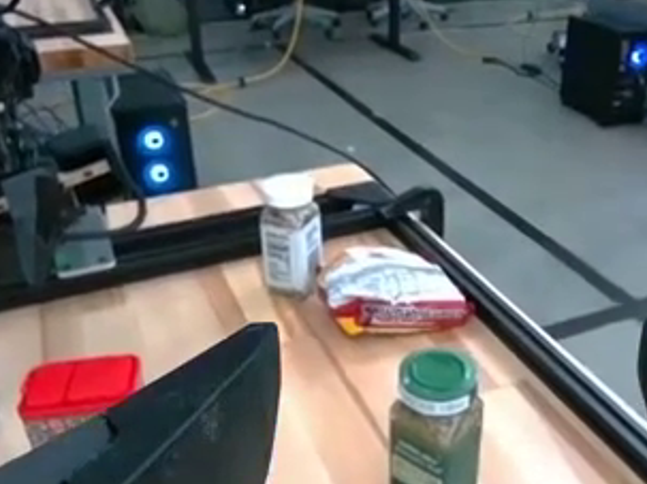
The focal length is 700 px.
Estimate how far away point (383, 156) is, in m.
3.149
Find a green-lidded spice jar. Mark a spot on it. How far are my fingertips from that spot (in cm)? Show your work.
Where the fingertips would meet: at (478, 360), depth ≈ 10.9 cm
Green-lidded spice jar: at (440, 408), depth ≈ 37.7 cm
Forward = object depth − fingertip depth = 37.7 − 10.9 = 26.8 cm
Right of the fingertips ≈ 0.6 cm
Down from the fingertips ≈ 7.1 cm
Straight-line distance = √(forward² + right² + down²) = √(26.8² + 0.6² + 7.1²) = 27.7 cm
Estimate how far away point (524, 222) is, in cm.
266.5
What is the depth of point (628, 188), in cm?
295.0
